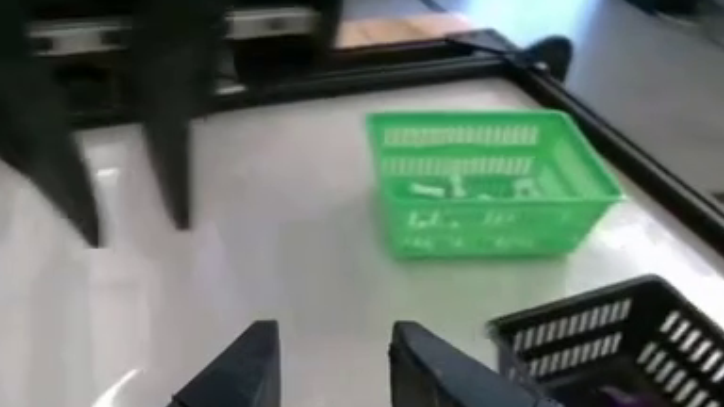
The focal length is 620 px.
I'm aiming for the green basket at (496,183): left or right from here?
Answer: right
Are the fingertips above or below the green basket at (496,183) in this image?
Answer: below
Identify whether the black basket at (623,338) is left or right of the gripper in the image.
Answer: right
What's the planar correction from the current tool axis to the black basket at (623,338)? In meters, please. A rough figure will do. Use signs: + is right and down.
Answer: 0.17, 0.11
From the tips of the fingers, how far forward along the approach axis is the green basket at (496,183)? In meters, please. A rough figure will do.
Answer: 0.37
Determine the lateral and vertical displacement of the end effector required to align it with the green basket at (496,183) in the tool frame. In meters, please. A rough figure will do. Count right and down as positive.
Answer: 0.15, 0.06
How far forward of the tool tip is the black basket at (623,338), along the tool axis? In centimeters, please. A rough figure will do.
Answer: 20
